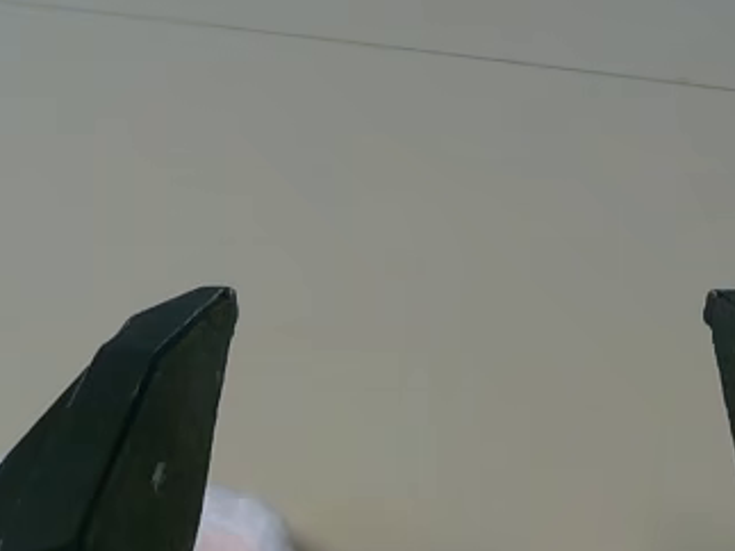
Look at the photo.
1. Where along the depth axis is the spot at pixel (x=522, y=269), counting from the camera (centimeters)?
around 27.8 cm
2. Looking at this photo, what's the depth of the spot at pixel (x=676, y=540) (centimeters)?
around 19.9 cm
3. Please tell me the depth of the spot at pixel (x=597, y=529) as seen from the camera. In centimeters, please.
around 20.1 cm
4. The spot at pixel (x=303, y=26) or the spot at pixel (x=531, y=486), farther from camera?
the spot at pixel (x=303, y=26)
